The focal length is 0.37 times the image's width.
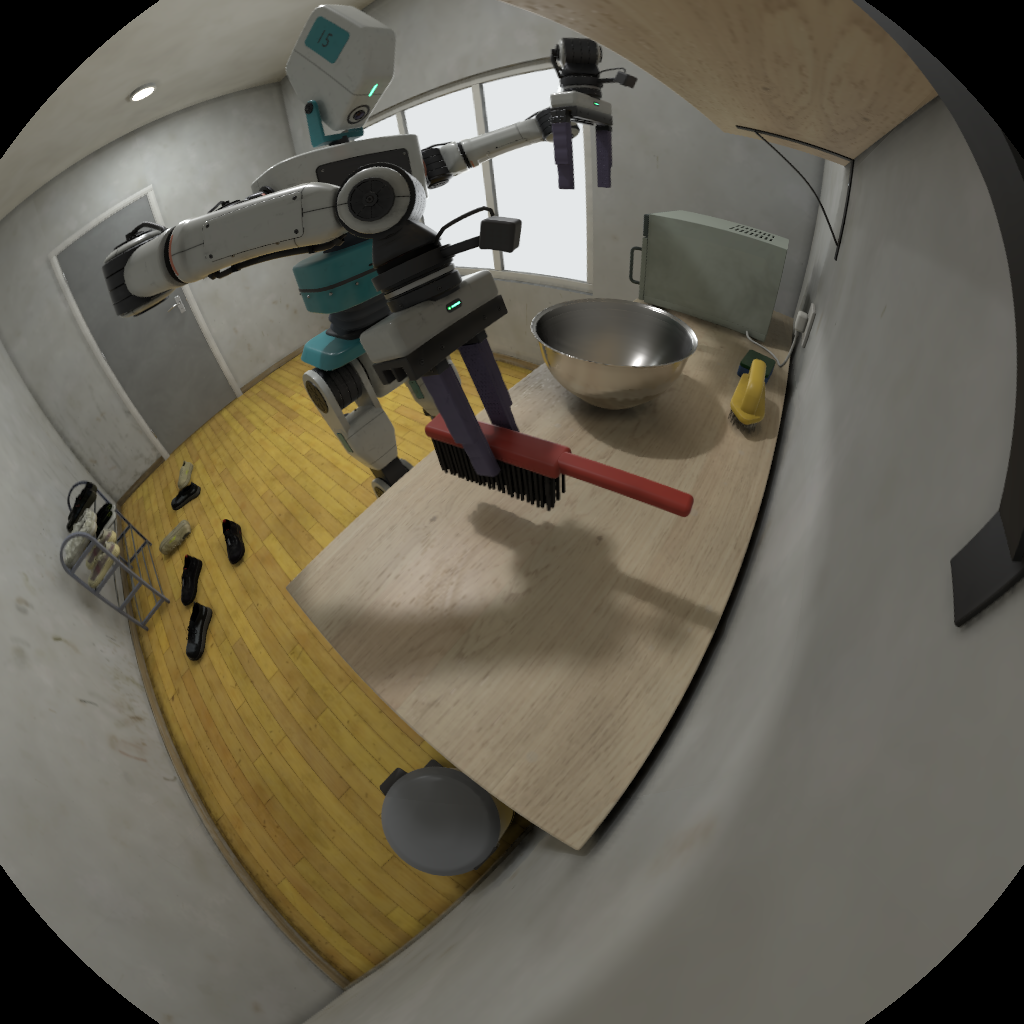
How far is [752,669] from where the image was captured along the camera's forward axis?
0.668ft

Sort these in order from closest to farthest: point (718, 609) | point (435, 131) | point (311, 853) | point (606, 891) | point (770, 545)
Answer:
point (606, 891) → point (770, 545) → point (718, 609) → point (311, 853) → point (435, 131)

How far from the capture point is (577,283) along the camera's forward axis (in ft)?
5.146

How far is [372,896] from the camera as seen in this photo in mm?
633

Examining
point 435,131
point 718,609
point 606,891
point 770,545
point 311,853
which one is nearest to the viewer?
point 606,891

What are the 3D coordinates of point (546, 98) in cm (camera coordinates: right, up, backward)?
(14.8, 177.3, -88.9)

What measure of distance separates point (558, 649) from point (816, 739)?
0.909 ft

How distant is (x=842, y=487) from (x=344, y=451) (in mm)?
2018

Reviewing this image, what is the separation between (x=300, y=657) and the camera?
115.3 cm

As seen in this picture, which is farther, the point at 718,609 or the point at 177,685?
the point at 177,685

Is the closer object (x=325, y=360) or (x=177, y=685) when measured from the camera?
(x=325, y=360)

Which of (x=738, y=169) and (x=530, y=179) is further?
(x=530, y=179)

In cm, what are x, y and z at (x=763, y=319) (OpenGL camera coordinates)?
(60.1, 46.0, -67.2)

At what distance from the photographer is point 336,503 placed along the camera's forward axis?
1608 millimetres

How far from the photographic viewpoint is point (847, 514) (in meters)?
0.159

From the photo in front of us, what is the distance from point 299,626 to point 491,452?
4.218 feet

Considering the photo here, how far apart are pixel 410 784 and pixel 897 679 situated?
0.799m

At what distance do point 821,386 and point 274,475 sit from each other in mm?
2246

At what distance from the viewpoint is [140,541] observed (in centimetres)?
160.9

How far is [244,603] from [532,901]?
159.5 centimetres

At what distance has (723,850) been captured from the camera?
8.9 cm

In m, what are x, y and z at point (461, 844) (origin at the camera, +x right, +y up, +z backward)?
(-0.096, -0.632, -0.510)

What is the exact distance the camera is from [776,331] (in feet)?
2.549
